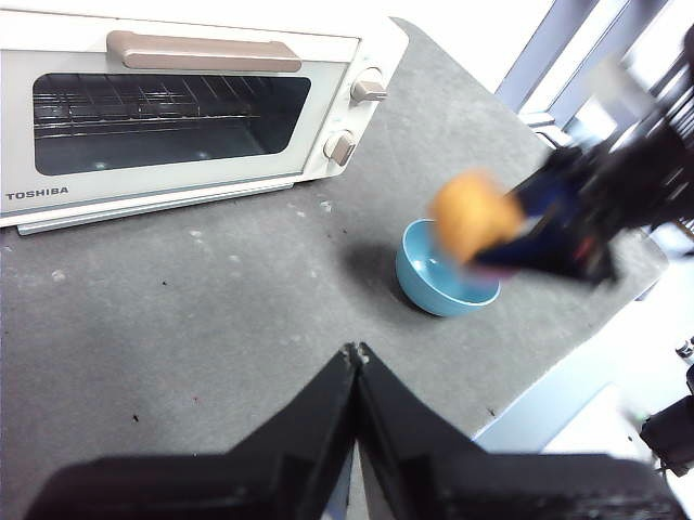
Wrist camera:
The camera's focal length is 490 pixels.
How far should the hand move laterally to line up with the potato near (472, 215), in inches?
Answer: Right by 3.2 in
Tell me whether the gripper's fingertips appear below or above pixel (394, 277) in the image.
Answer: Below
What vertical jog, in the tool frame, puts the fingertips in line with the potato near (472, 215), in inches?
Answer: Down by 0.8 in
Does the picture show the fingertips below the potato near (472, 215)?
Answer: Yes
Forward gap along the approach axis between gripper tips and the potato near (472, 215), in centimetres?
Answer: 23.1 cm
